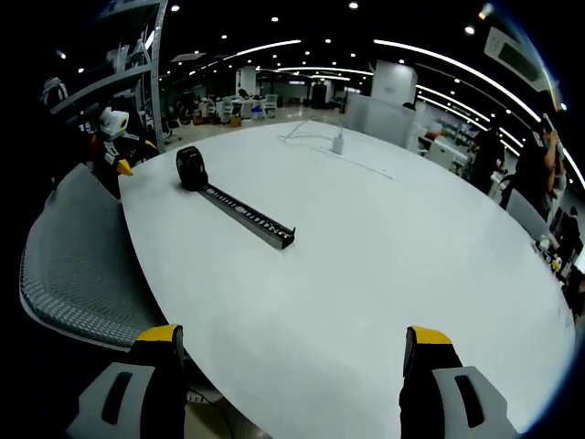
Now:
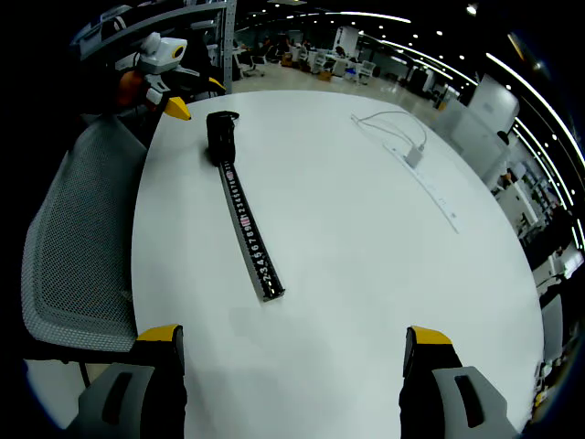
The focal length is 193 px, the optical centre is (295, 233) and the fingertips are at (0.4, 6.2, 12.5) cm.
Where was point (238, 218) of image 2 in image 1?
[233, 209]
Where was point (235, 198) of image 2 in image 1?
[224, 201]
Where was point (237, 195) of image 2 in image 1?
[224, 198]
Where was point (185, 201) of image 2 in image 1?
[179, 217]
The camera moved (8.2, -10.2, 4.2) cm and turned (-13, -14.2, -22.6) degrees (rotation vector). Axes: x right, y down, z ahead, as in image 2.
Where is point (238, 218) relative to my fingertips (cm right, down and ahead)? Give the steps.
Same point in image 1: (233, 209)
Lens distortion: small
Without the rotation = (233, 209) rotated by (13, 14.2, 22.6) degrees = (302, 152)
Parallax in y = 152 - 218 = -66 px
Pixels from centre = 152 - 233 = -81 px
Depth = (focal length * move down - pixels from centre * move ahead) / parallax = (193 * (-10.2) - (-81) * 4.2) / (-66) = (-1968.6 - (-340.2)) / (-66) = -1628.4 / (-66) = 24.7 cm
Right of the camera: about -7.5 cm
Down from the camera: about -2.0 cm
Offset = (right, down, depth) - fingertips = (-7.5, -2.0, 24.7) - (0.4, 6.2, 12.5) = (-7.9, -8.2, 12.2) cm
Between the fingers? no
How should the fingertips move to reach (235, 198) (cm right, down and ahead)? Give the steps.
Same point in image 1: (224, 201)
Lens distortion: small
Without the rotation = (224, 201) rotated by (13, 14.2, 22.6) degrees = (297, 140)
Parallax in x = 297 - 235 = 62 px
Pixels from centre = 297 - 295 = 2 px
Depth = (focal length * move right - pixels from centre * move ahead) / parallax = (193 * 8.2 - 2 * 4.2) / 62 = (1582.6 - 8.4) / 62 = 1574.2 / 62 = 25.4 cm
Right of the camera: about -8.2 cm
Down from the camera: about -4.7 cm
Offset = (right, down, depth) - fingertips = (-8.2, -4.7, 25.4) - (0.4, 6.2, 12.5) = (-8.6, -10.9, 12.9) cm
Between the fingers? no
